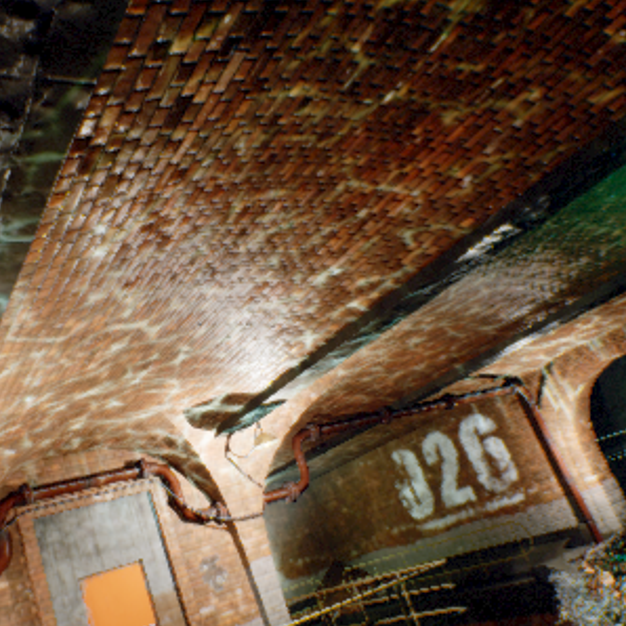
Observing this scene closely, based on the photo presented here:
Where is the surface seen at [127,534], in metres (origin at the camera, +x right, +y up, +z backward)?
(-3.02, -3.58, -10.23)

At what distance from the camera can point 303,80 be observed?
4.33 metres

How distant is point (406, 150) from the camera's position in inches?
221

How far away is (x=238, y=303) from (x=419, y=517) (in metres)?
15.7

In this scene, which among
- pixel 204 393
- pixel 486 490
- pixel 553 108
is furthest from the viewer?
pixel 486 490

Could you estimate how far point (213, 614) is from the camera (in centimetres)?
1053

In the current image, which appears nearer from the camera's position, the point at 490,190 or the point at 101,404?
the point at 490,190

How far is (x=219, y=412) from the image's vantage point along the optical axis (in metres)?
10.3

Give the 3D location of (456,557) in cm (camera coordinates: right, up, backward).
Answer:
(398, -715, -1993)

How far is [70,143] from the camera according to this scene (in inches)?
127

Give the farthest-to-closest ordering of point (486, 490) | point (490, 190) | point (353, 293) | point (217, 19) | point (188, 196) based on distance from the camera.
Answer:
point (486, 490) → point (353, 293) → point (490, 190) → point (188, 196) → point (217, 19)

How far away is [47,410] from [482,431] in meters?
13.8

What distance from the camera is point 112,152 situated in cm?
380

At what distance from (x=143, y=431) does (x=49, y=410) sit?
2.59m

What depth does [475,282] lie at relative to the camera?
32.4ft

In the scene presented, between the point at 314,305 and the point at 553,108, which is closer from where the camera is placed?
the point at 553,108

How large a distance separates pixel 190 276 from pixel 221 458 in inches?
225

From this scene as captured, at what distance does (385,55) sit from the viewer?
448cm

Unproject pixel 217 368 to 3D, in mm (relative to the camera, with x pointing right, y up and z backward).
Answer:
(-1316, -755, -8755)

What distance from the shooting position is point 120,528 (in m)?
10.2

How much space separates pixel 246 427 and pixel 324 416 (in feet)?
13.3

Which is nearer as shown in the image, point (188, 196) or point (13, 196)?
point (13, 196)

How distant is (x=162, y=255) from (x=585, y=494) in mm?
14562
